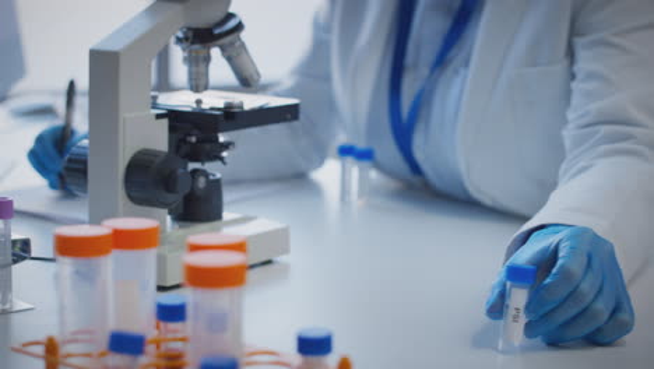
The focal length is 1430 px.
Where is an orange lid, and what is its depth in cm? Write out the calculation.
Location: (215, 269)
Endpoints: (185, 269), (246, 269)
Apparent span = 246 - 185 = 61 px
Actual span ≈ 3.6 cm
Distance = focal length * actual span / apparent span = 1430 * 3.6 / 61 = 84.4 cm
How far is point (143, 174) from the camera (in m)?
1.12
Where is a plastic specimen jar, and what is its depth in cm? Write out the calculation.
Location: (83, 287)
Endpoints: (83, 225), (85, 359)
Apparent span = sqrt((85 - 83)^2 + (359 - 225)^2) = 134 px
Actual span ≈ 8.6 cm
Distance = focal length * actual span / apparent span = 1430 * 8.6 / 134 = 91.8 cm
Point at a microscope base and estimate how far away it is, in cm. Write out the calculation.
Location: (234, 224)
Endpoints: (157, 257), (288, 229)
Apparent span = sqrt((288 - 157)^2 + (257 - 229)^2) = 134 px
Actual span ≈ 11.6 cm
Distance = focal length * actual span / apparent span = 1430 * 11.6 / 134 = 123.8 cm
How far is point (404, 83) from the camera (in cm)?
152.1
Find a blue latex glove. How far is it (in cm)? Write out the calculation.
Location: (570, 288)
Endpoints: (517, 250), (630, 330)
Apparent span = sqrt((630 - 517)^2 + (330 - 250)^2) = 138 px
Actual span ≈ 10.2 cm
Distance = focal length * actual span / apparent span = 1430 * 10.2 / 138 = 105.7 cm
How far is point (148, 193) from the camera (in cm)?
112.9
